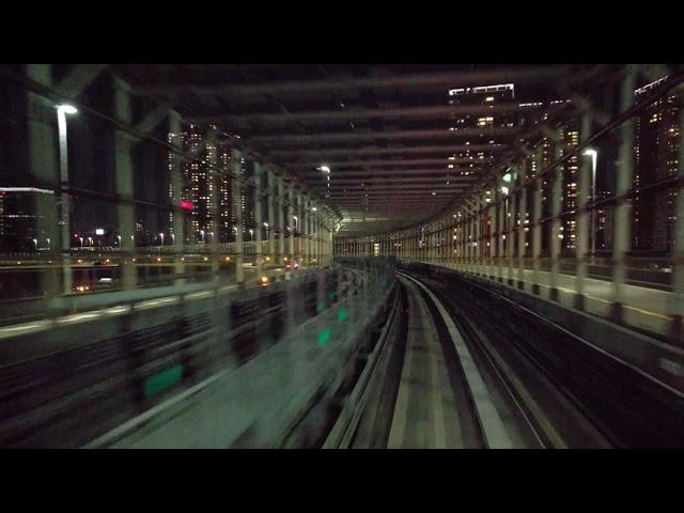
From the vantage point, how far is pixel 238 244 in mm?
11734

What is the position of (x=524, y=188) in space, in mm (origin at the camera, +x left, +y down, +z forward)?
(-4873, -1815, 11516)

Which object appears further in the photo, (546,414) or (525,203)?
(525,203)

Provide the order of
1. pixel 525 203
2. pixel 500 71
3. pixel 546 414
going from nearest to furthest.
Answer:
pixel 546 414 < pixel 500 71 < pixel 525 203

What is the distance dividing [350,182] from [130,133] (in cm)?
1006

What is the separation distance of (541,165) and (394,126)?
368 cm

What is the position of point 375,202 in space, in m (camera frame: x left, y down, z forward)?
(-1.77, -2.84, 22.69)

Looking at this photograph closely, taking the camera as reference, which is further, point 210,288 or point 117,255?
point 210,288

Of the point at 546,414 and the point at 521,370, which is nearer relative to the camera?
the point at 546,414

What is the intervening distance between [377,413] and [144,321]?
417 cm

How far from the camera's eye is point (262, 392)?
3922mm

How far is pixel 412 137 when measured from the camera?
10.6 m

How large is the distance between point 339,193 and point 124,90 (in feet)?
43.8

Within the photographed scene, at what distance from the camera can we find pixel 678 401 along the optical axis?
3453 mm

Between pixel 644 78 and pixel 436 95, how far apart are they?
3.64m

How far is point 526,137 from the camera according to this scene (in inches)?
406

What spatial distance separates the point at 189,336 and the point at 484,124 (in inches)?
301

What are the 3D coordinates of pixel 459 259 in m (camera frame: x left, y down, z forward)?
(-6.39, 0.15, 23.52)

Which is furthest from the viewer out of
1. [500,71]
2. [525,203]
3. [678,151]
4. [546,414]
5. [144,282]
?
[525,203]

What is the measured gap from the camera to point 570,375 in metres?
5.68

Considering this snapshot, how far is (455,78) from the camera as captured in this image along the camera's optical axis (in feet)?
22.5

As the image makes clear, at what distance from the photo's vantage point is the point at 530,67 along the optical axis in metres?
6.15

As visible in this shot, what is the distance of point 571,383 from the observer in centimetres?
551
